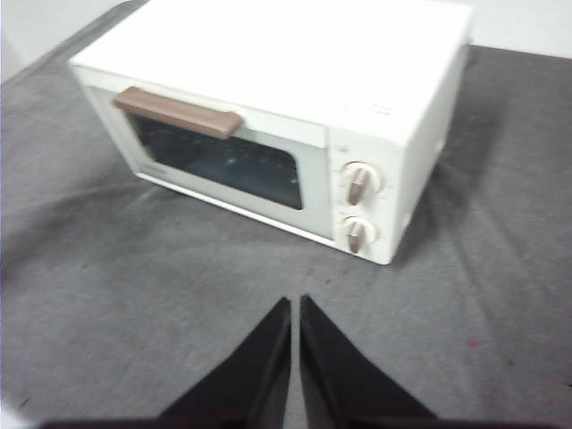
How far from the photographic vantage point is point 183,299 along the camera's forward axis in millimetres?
461

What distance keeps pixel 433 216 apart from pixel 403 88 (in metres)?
0.214

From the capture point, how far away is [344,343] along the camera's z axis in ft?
0.301

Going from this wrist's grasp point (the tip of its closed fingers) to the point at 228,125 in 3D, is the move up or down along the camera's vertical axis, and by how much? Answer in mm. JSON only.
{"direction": "up", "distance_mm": 105}

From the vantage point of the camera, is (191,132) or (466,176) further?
(466,176)

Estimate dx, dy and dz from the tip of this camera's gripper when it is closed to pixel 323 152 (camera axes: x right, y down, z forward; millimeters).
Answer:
(24, -82, 219)

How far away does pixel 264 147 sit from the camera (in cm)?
38.2

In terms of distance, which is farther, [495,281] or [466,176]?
[466,176]

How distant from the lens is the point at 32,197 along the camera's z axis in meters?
0.591

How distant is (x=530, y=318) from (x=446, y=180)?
194 mm

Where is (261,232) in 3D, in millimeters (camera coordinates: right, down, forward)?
(-40, 25, 507)

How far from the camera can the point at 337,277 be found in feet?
1.497

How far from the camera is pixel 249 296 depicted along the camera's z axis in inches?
17.89

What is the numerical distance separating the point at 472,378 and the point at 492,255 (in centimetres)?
14.2

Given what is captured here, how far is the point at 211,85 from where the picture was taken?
0.355m

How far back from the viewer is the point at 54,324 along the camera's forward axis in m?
0.460

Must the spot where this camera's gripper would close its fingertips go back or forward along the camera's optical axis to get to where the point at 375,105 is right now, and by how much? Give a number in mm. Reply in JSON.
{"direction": "forward", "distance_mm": 192}

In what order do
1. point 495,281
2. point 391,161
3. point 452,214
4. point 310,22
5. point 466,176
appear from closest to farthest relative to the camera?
point 391,161 → point 310,22 → point 495,281 → point 452,214 → point 466,176

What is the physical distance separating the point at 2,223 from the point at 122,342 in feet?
0.940

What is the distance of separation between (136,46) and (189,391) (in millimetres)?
416

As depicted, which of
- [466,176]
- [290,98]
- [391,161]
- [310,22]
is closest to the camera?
[391,161]

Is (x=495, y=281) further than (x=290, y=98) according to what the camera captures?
Yes

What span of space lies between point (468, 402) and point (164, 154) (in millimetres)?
425

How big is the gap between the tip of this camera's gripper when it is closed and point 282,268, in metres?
0.350

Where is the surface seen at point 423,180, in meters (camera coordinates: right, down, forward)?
(0.145, -0.036, 0.451)

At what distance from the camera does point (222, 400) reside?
7.0 centimetres

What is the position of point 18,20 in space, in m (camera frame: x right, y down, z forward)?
(-0.704, -0.496, 1.026)
